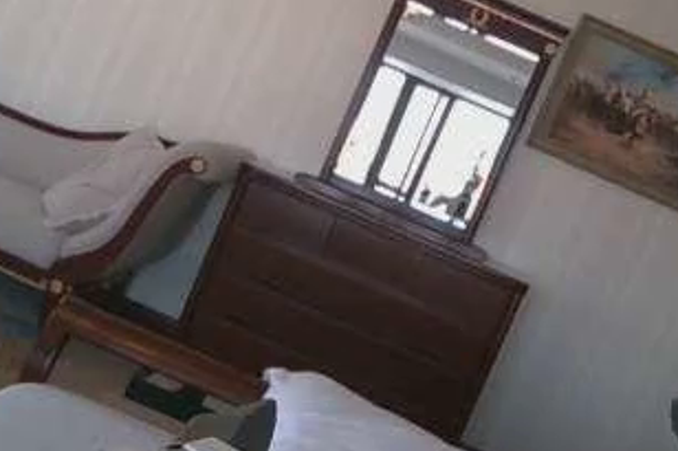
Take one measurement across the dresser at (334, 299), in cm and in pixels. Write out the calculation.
Actual size: about 114.1 cm
Endpoints: (209, 248), (491, 363)
Apparent size = sqrt((491 - 209)^2 + (363 - 248)^2) = 305 px
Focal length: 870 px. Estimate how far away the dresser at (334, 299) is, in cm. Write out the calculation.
Depth = focal length * actual size / apparent size = 870 * 114.1 / 305 = 325.5 cm
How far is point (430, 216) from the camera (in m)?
3.69
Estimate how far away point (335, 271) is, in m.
3.25
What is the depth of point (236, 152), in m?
3.23
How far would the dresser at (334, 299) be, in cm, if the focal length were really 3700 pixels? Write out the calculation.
Depth = focal length * actual size / apparent size = 3700 * 114.1 / 305 = 1384.2 cm
